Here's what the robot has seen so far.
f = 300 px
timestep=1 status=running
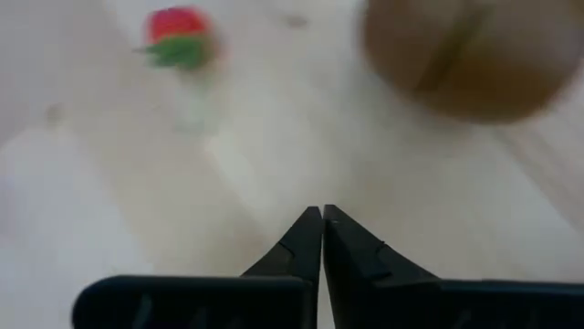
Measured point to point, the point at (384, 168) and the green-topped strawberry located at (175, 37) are 0.099 m apart.
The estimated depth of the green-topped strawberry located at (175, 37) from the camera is 0.120 m.
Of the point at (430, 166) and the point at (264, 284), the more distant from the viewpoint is the point at (430, 166).
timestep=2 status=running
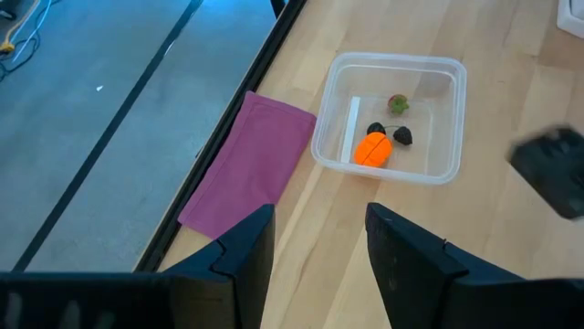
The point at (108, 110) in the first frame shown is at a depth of 0.135 m.
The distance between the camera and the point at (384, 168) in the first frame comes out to 0.114 m.
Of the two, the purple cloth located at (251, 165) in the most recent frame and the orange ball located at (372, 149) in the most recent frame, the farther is the purple cloth.
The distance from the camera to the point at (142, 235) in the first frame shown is 0.127 m.
